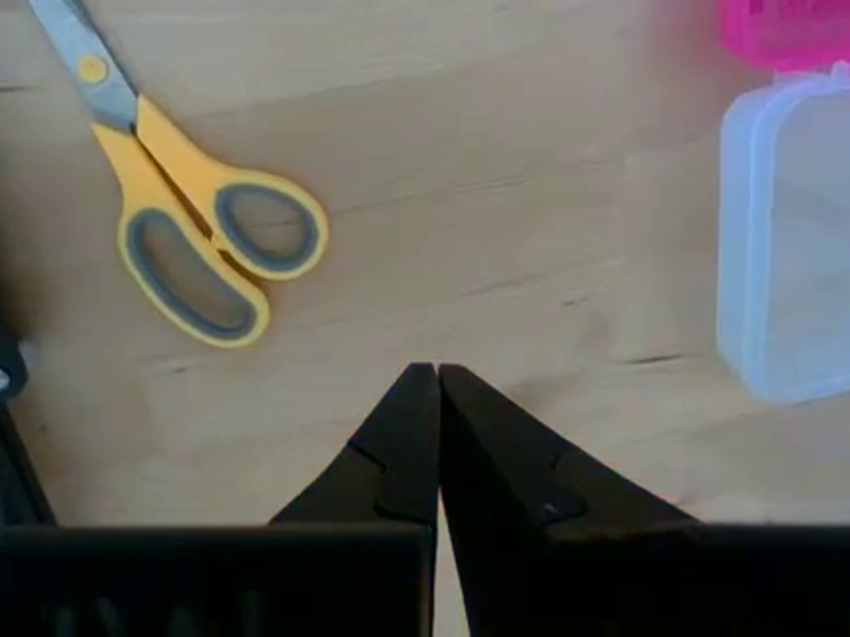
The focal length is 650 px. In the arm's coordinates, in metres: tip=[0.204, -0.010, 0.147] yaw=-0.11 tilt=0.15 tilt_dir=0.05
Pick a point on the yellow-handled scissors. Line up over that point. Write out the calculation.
Yellow-handled scissors: pixel (198, 219)
Spot straight below the gripper: (339, 208)
Gap right in the image ~ -0.056 m
Gap up in the image ~ -0.002 m
Image right, in the arm's axes = (cos(yaw), sin(yaw)) = (cos(-0.11), sin(-0.11)) = (0.994, -0.110)
Image up, in the arm's axes = (-sin(yaw), cos(yaw)) = (0.110, 0.994)
Move = gap right * image right + gap up * image up = -0.056 * (0.994, -0.110) + (-0.002) * (0.110, 0.994) = (-0.056, 0.004) m
Target = tip + move = (0.204, -0.010) + (-0.056, 0.004) = (0.148, -0.006) m
Length of the move = sqrt((-0.056)**2 + 0.004**2) = 0.056 m
Already lined up (within 0.02 m)? 0.056 >= 0.02, so no
